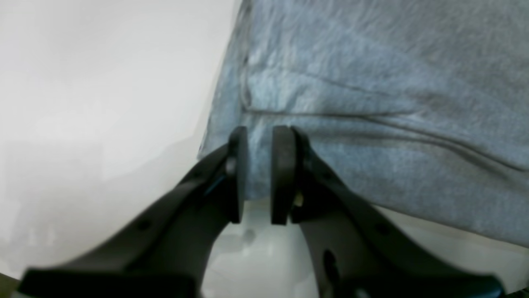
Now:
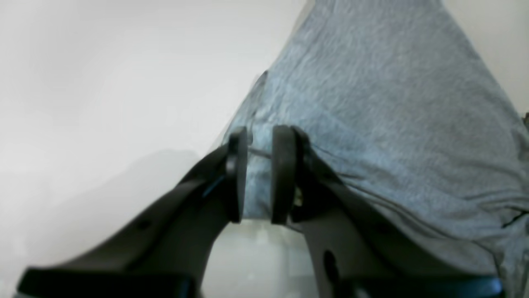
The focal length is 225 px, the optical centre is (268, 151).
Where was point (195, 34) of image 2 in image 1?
out of view
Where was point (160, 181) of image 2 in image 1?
[173, 98]
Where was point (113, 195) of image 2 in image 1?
[118, 114]
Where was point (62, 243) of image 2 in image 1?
[66, 168]
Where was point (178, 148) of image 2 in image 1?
[192, 57]
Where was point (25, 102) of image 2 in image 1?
out of view
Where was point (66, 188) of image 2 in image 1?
[61, 102]
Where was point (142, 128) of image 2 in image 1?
[145, 28]
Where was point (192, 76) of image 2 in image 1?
out of view
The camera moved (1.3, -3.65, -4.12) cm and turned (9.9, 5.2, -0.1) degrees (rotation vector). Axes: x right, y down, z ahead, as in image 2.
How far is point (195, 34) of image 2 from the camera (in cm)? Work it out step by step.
Same point in image 1: out of view, so can't triangulate
Estimated depth: about 21.1 cm
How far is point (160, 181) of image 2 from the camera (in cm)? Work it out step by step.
Same point in image 1: (173, 98)
Lens distortion: small
Corrected for the turn = (173, 98) rotated by (-9.9, -5.2, 0.1) degrees = (151, 136)
Parallax in y = 136 - 181 = -45 px
Pixels from centre = 136 - 151 = -15 px
Depth = (focal length * move down - pixels from centre * move ahead) / parallax = (225 * (-3.65) - (-15) * (-4.12)) / (-45) = (-821.25 - 61.8) / (-45) = -883.05 / (-45) = 19.6 cm
